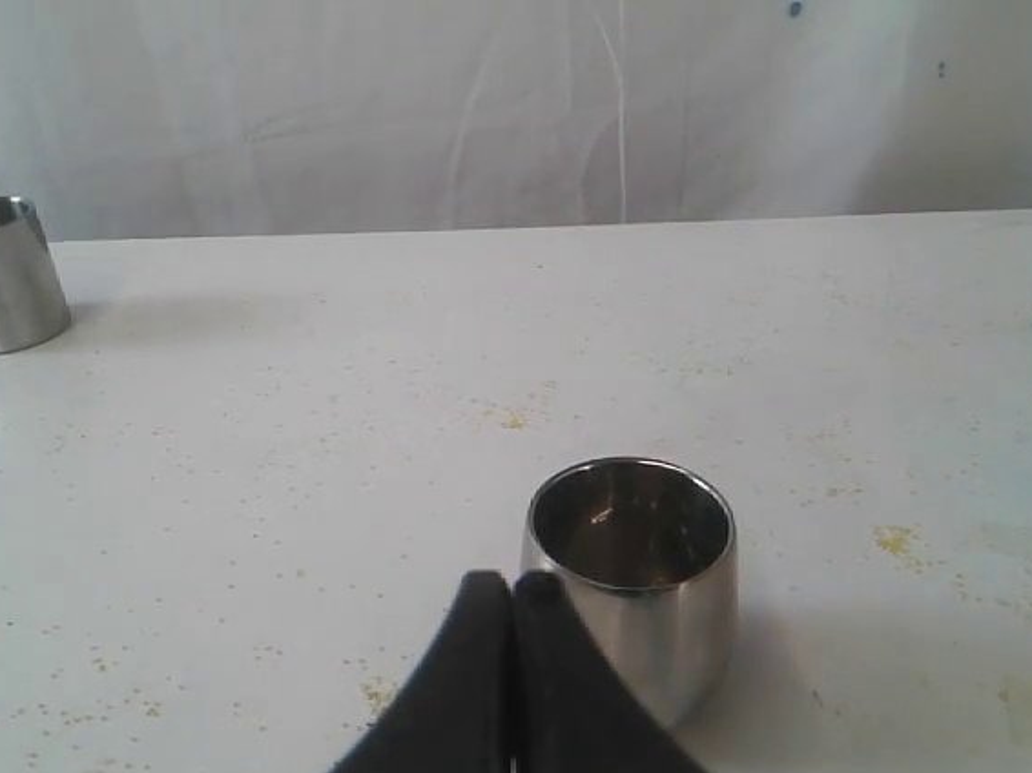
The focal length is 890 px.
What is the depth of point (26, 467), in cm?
45.5
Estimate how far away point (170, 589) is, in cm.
37.4
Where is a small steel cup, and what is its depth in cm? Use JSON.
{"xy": [637, 536], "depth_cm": 32.9}
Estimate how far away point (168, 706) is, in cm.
32.4
